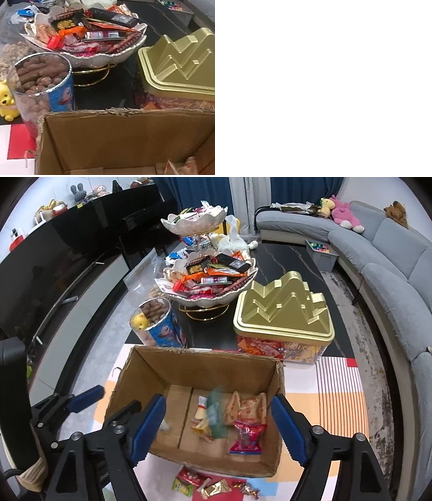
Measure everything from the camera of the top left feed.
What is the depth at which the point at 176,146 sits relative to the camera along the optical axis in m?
0.264

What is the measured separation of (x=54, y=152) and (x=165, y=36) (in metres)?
0.259

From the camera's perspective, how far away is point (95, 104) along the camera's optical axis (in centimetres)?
41.2

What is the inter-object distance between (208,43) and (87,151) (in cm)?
26.8

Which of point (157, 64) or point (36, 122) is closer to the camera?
point (36, 122)

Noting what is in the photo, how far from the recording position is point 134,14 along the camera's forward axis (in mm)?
489

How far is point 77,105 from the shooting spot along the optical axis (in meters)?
0.405

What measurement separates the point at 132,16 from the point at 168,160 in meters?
0.368

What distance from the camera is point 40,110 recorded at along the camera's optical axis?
0.849 feet

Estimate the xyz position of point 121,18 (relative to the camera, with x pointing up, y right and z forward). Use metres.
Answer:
(0.170, 0.035, 0.450)

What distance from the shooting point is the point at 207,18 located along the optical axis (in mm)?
1293

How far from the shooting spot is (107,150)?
25.1 centimetres

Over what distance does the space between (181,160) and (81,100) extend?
238 mm

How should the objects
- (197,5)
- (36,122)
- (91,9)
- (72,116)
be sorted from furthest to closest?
(197,5), (91,9), (36,122), (72,116)

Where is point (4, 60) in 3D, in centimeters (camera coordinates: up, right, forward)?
(7.0, -21.9, 37.8)

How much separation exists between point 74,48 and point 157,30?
424 millimetres

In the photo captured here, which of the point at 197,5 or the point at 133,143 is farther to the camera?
the point at 197,5

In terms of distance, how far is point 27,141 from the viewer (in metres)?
0.333

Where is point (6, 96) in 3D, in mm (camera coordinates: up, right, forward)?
(-10, -191, 337)

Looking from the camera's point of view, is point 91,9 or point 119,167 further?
point 91,9

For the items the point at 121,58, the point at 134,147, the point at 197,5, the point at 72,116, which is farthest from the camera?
the point at 197,5

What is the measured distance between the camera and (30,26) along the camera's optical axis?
0.414m

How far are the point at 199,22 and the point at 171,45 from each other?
54.98 inches
